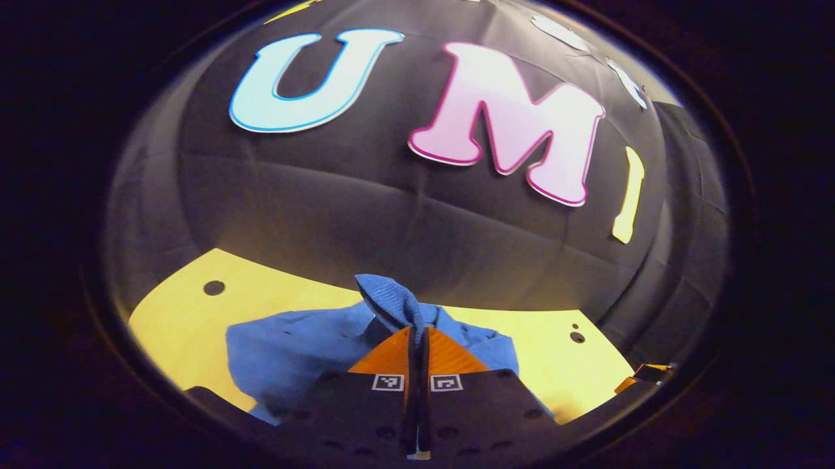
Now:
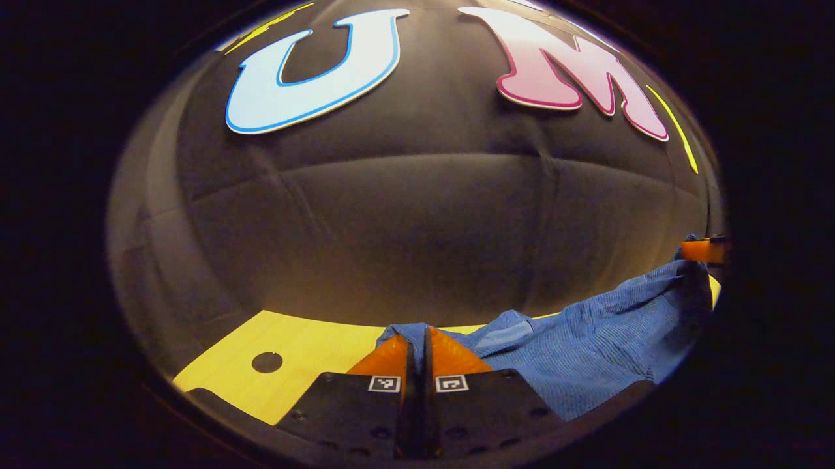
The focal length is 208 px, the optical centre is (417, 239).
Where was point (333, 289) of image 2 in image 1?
[271, 245]
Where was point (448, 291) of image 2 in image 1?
[332, 261]
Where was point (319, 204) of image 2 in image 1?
[275, 196]
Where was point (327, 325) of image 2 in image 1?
[262, 268]
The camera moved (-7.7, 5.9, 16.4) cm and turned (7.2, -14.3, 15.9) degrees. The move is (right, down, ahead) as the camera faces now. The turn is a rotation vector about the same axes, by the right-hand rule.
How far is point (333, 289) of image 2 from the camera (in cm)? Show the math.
In image 1: (271, 245)
Lens distortion: too large to triangulate
Estimated depth: about 25.1 cm
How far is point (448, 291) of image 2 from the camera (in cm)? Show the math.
In image 1: (332, 261)
Lens distortion: too large to triangulate
Estimated depth: about 22.9 cm
